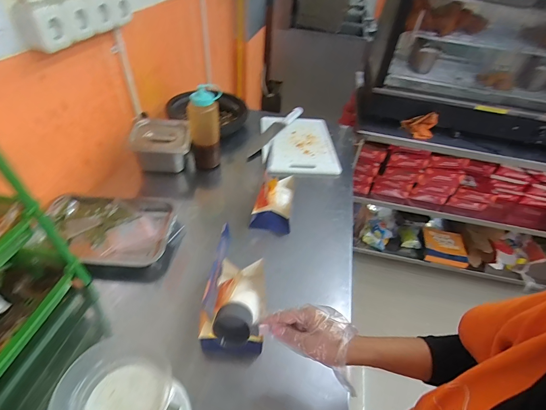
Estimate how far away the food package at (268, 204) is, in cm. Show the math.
Opposite edges: (275, 178), (276, 235)
Physical span ≈ 15.3 cm
Span in pixels = √((276 − 275)² + (235 − 178)²) = 57 px
Focal length ≈ 300 px
Depth = focal length × physical span / span in pixels = 300 × 15.3 / 57 = 80.5 cm
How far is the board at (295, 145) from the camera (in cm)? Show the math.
Opposite edges: (262, 150), (335, 150)
Physical span ≈ 25.8 cm
Span in pixels = 335 − 262 = 73 px
Depth = focal length × physical span / span in pixels = 300 × 25.8 / 73 = 106.0 cm
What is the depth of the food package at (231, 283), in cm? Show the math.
Opposite edges: (226, 223), (216, 352)
Physical span ≈ 23.1 cm
Span in pixels = √((226 − 216)² + (352 − 223)²) = 129 px
Depth = focal length × physical span / span in pixels = 300 × 23.1 / 129 = 53.7 cm
